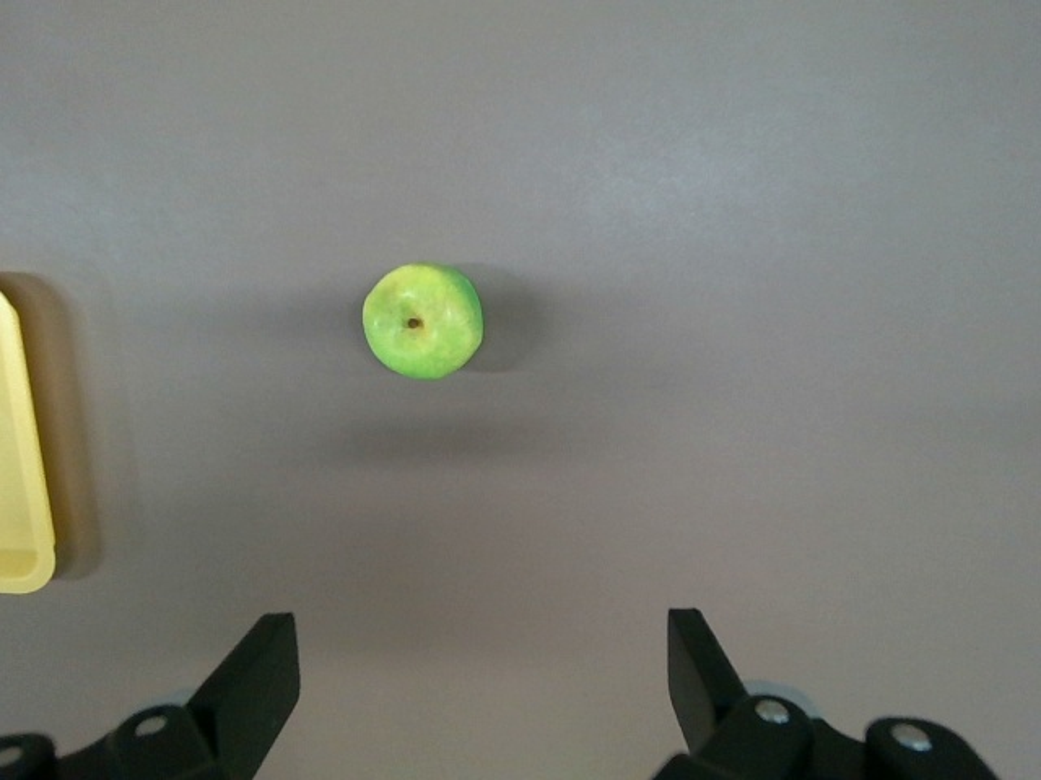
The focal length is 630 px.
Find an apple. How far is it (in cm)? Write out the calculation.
Position in the image: (420, 312)
Opposite edges: (363, 321), (482, 321)
Size in pixels = 482 - 363 = 119 px
Actual size ~ 7.8 cm
Depth = focal length * actual size / size in pixels = 630 * 7.8 / 119 = 41.3 cm
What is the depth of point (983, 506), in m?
0.472
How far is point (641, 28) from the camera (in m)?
0.413
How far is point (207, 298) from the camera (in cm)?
47.8
